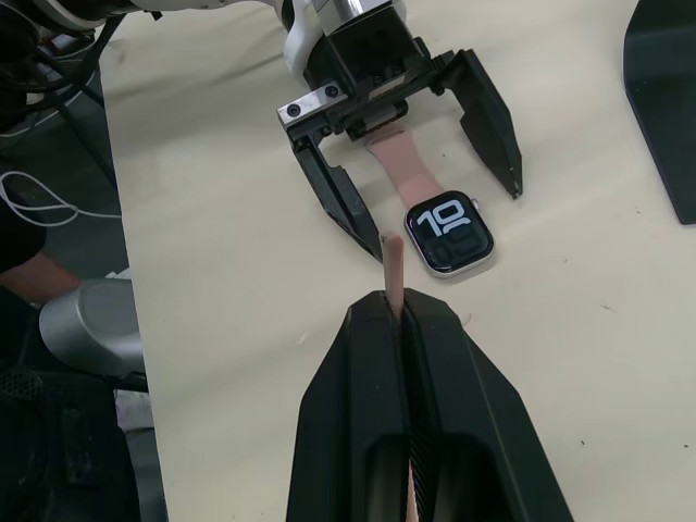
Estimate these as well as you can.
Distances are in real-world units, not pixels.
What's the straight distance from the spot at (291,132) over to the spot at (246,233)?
6.6 cm

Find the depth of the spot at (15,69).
27.5 cm

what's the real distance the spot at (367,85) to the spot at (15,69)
24.8 cm

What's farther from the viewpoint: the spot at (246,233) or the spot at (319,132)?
The spot at (246,233)

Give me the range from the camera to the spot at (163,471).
18.2 cm

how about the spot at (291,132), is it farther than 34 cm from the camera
No

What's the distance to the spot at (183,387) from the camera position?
19.7 cm

